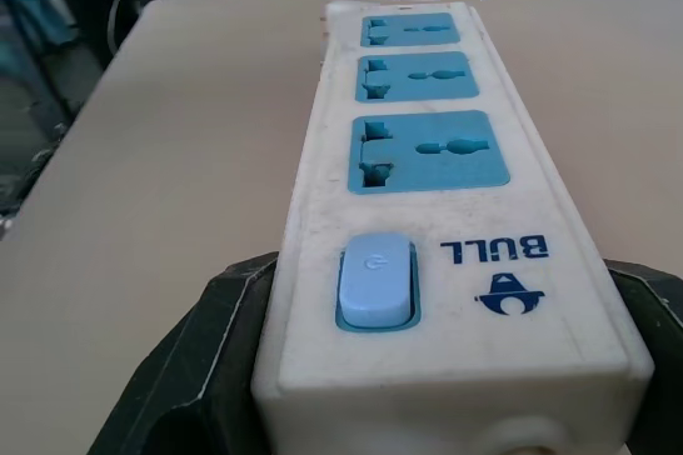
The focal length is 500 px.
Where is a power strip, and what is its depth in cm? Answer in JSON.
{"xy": [425, 171], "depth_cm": 10.3}
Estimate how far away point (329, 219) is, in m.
0.091
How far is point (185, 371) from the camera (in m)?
0.060
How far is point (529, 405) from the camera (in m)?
0.067
